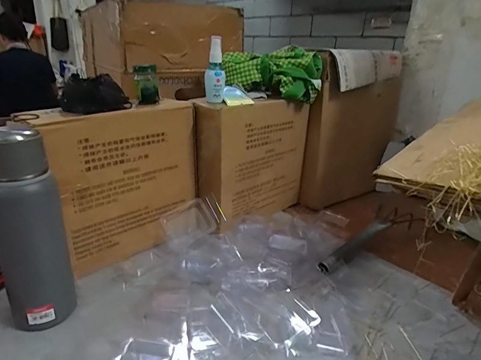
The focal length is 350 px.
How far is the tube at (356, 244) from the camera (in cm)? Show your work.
Edges: (320, 270), (384, 221)
Actual size ≈ 15.2 cm
Size in the image = √((384 − 320)² + (270 − 221)²) = 81 px
Distance = focal length × actual size ÷ size in the image = 350 × 15.2 ÷ 81 = 65.7 cm
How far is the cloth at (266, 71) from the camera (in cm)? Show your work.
Edges: (222, 61), (320, 78)
Actual size ≈ 21.9 cm
Size in the image = √((320 − 222)² + (78 − 61)²) = 99 px
Distance = focal length × actual size ÷ size in the image = 350 × 21.9 ÷ 99 = 77.4 cm
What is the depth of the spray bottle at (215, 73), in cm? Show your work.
Edges: (215, 35), (214, 103)
Actual size ≈ 12.8 cm
Size in the image = √((215 − 214)² + (103 − 35)²) = 68 px
Distance = focal length × actual size ÷ size in the image = 350 × 12.8 ÷ 68 = 65.9 cm
